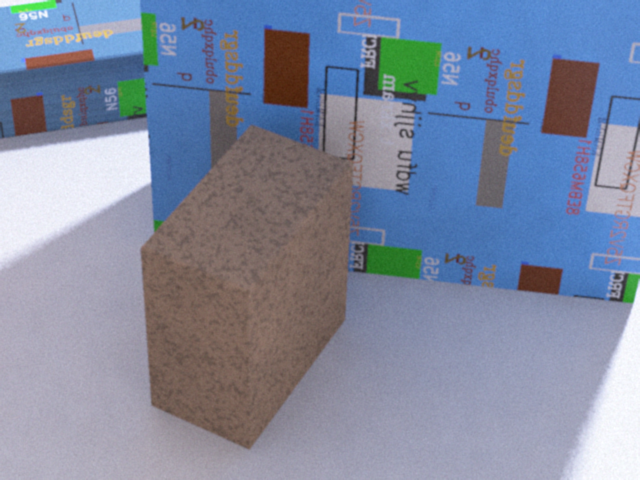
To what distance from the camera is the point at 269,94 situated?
1.966 ft

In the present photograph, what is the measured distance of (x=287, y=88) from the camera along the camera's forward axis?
59.6 cm

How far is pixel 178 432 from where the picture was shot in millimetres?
598

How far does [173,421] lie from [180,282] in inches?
2.83

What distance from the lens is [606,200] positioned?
61.3 centimetres

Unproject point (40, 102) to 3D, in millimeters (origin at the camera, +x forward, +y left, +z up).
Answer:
(699, 116, 57)

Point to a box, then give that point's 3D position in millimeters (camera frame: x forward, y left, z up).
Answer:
(247, 284), at (538, 23, -14)

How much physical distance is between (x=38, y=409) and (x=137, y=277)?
73 mm

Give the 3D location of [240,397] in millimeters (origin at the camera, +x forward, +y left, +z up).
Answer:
(574, 27, -54)

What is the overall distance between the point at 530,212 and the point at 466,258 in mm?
35

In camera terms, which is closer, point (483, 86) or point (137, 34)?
point (483, 86)

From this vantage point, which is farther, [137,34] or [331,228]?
[137,34]

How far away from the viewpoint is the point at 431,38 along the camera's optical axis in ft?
1.879

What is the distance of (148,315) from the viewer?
0.571 m

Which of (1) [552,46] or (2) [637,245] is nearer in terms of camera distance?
(1) [552,46]

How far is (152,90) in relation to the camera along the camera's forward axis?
60.5cm

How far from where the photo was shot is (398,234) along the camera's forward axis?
638 mm

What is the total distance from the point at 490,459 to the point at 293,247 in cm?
10.7
